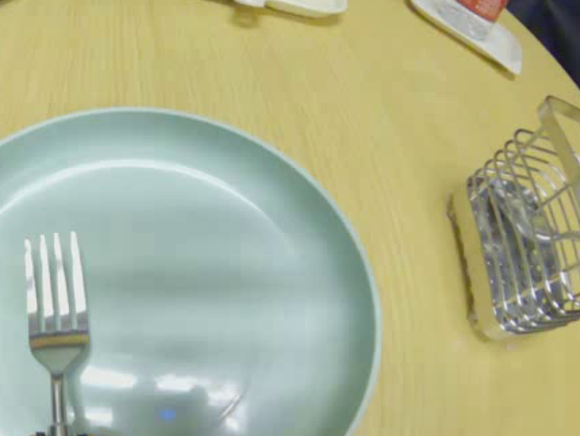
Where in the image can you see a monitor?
Monitor not visible
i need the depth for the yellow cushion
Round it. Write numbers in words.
Not visible
Depth reading at the spot at column 188, row 400? Round it. Write numbers in words.
Sixteen centimetres
What's the camera's distance to the spot at column 210, row 114? Round it. Write numbers in words.
Twenty-five centimetres
The fork or the spot at column 446, row 276, farther from camera?
The spot at column 446, row 276
